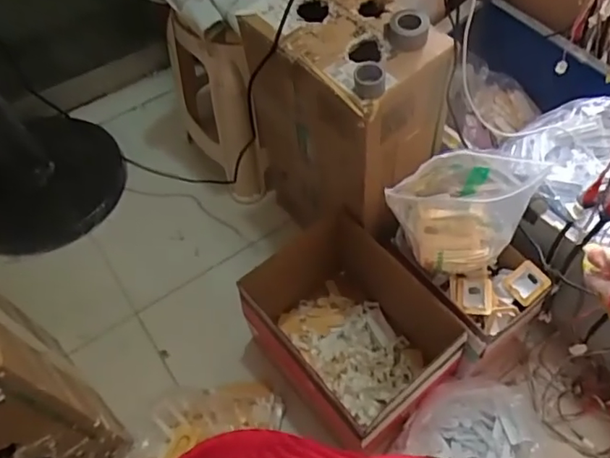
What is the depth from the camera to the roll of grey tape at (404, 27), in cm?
84.9
